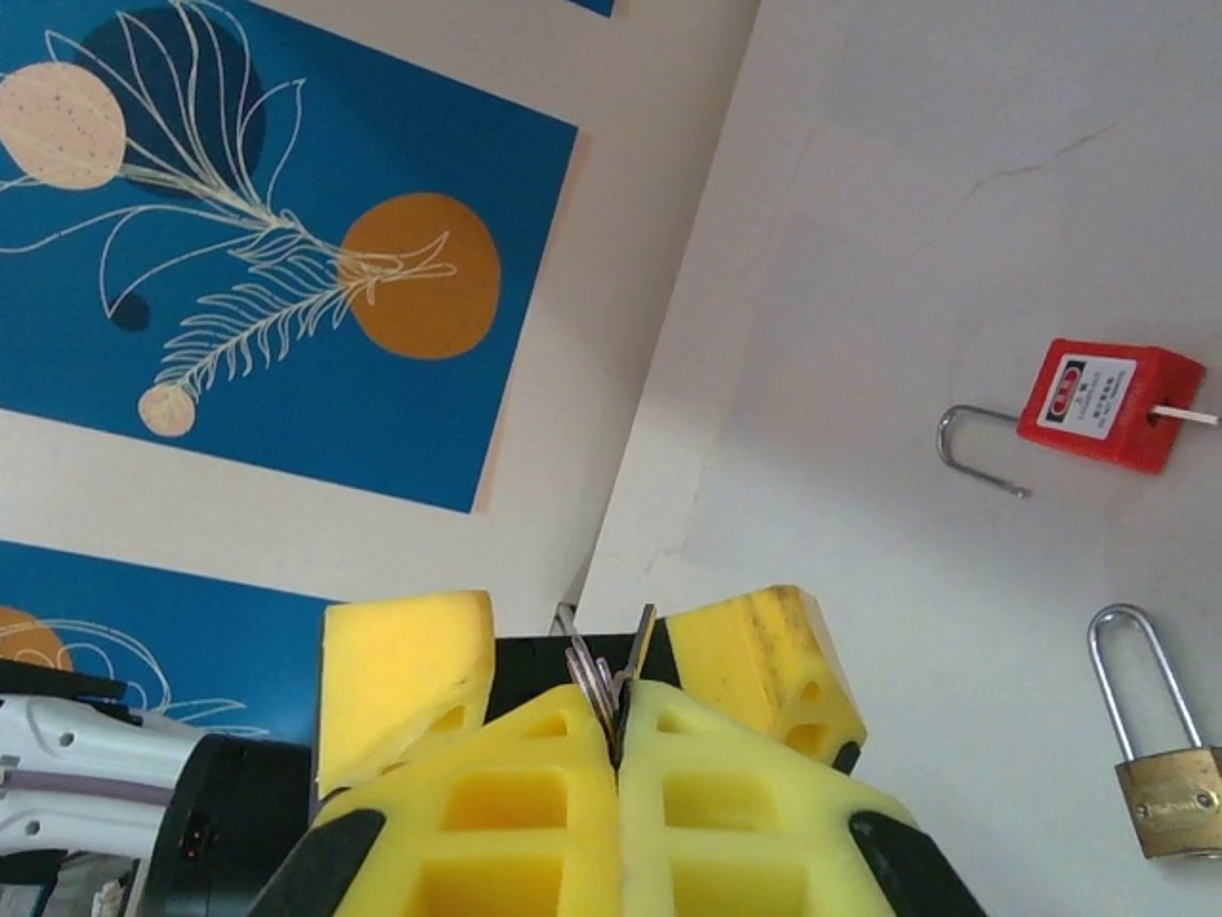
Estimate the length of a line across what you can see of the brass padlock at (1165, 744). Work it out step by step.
True size ≈ 7.2 cm
Edge pixels: (1135, 605), (1189, 854)
Size in pixels = sqrt((1189 - 1135)^2 + (854 - 605)^2) = 255 px
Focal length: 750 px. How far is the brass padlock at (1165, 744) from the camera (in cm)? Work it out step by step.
Depth = focal length * true size / size in pixels = 750 * 7.2 / 255 = 21.2 cm
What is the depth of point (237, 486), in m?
0.737
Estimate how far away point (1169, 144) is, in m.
0.272
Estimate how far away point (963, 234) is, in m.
0.366
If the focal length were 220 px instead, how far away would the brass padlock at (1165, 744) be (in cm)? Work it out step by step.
Depth = focal length * true size / size in pixels = 220 * 7.2 / 255 = 6.2 cm
